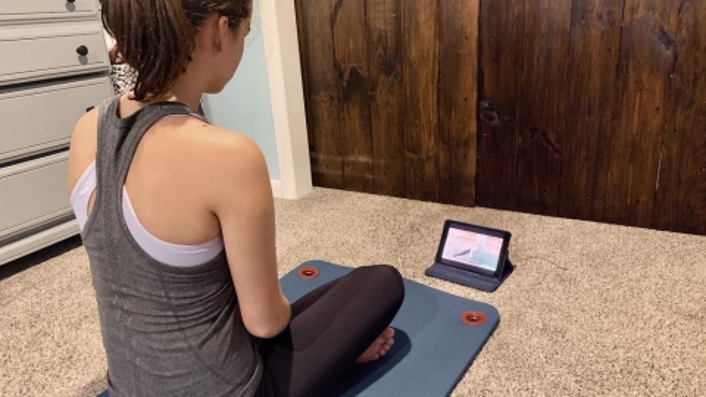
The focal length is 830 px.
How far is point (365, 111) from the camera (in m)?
3.41
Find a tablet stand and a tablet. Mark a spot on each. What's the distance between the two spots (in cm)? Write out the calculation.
Tablet stand: pixel (469, 275), depth ~ 268.7 cm
Tablet: pixel (474, 249), depth ~ 271.6 cm
Offset in the image plane ~ 8.6 cm
Depth offset = 271.6 - 268.7 = 2.9 cm
Straight-line distance = sqrt(offset in the image plane**2 + depth offset**2) = sqrt(8.6**2 + 2.9**2) = 9.1 cm
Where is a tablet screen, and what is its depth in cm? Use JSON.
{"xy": [472, 249], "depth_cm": 271.8}
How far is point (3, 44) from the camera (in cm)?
270.1
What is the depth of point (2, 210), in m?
2.80
